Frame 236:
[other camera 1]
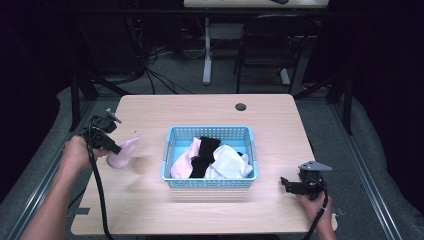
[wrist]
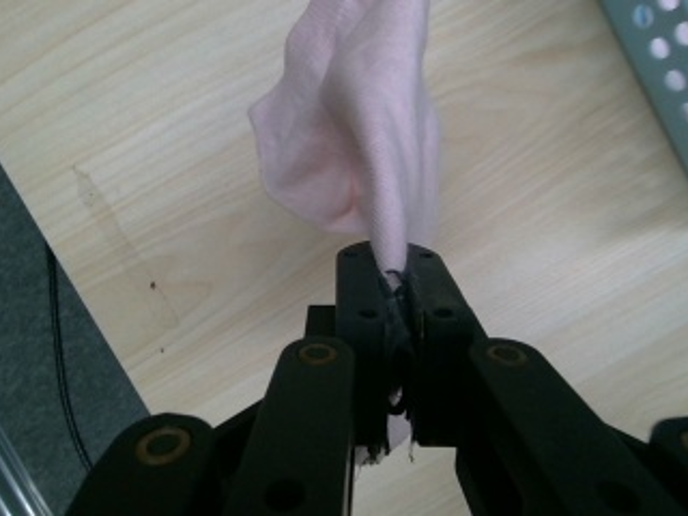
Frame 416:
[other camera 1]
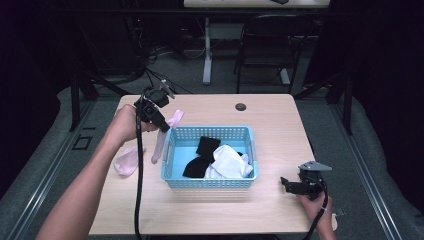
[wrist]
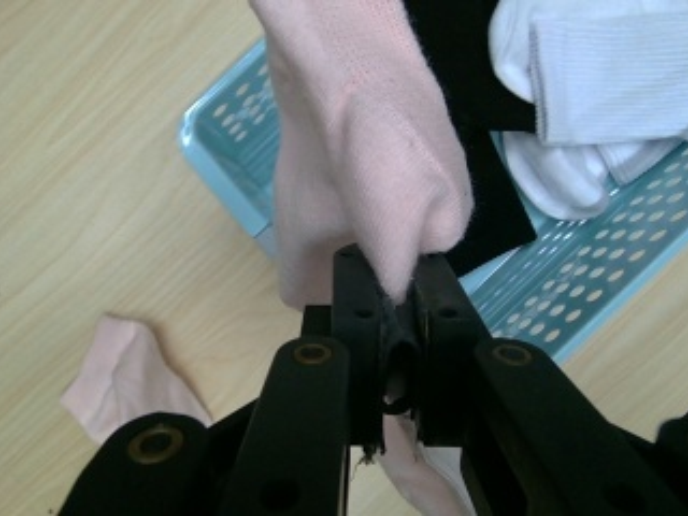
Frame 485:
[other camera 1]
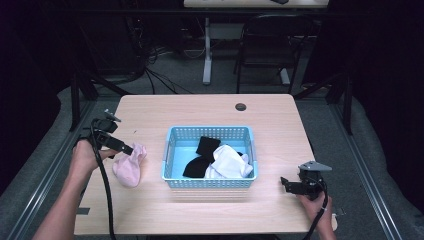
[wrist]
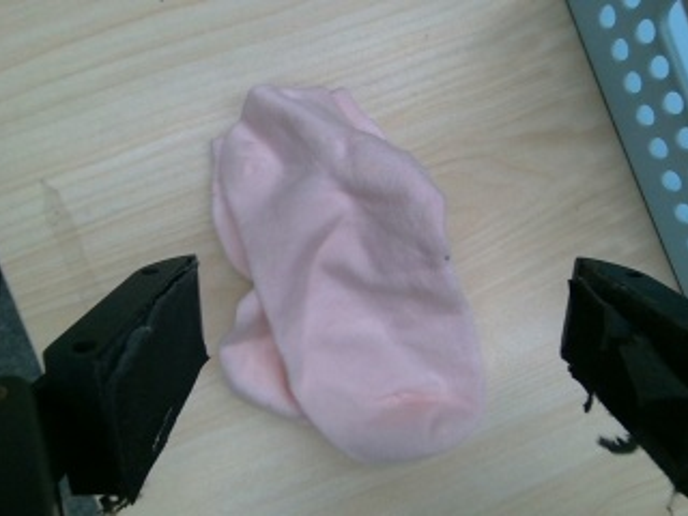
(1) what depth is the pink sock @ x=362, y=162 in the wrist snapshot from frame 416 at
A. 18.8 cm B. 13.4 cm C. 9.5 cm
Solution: C. 9.5 cm
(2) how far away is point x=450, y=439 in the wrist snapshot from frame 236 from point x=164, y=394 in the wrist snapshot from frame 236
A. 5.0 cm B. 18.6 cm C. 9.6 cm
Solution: B. 18.6 cm
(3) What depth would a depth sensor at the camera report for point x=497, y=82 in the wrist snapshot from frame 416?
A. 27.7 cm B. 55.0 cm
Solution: A. 27.7 cm
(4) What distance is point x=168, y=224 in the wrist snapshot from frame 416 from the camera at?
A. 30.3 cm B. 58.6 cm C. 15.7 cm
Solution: A. 30.3 cm
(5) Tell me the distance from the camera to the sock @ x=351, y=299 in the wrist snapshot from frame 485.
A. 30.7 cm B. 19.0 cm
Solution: B. 19.0 cm
